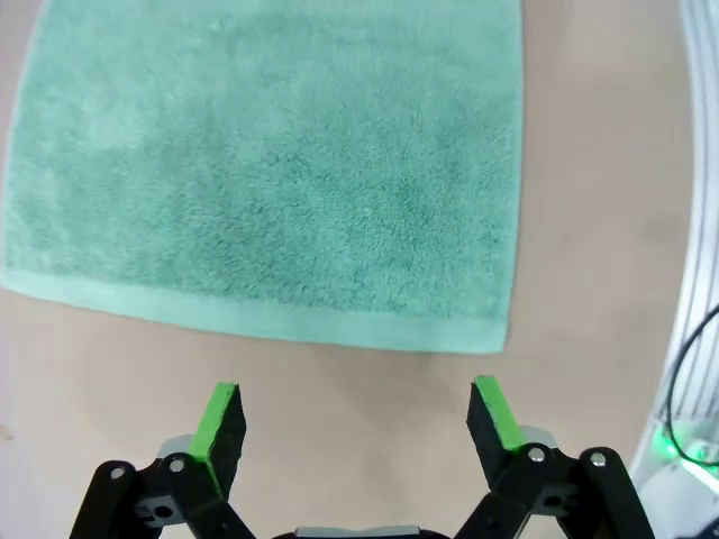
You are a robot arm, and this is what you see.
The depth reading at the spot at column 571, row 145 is 18.8 cm.
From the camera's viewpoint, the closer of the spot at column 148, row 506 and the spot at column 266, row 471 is the spot at column 148, row 506.
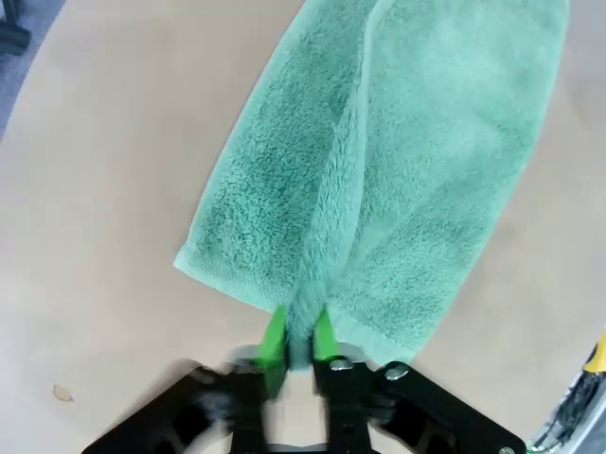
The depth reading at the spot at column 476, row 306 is 23.3 cm.
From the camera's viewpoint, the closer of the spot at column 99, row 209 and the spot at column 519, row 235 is the spot at column 99, row 209.
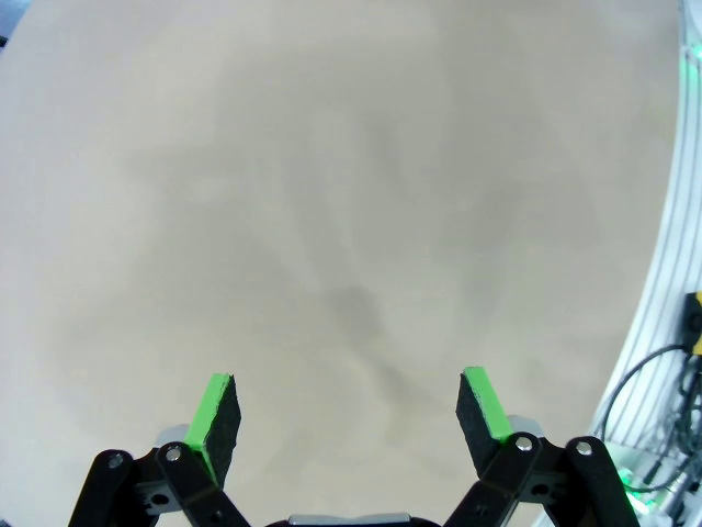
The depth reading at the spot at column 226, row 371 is 23.8 cm.
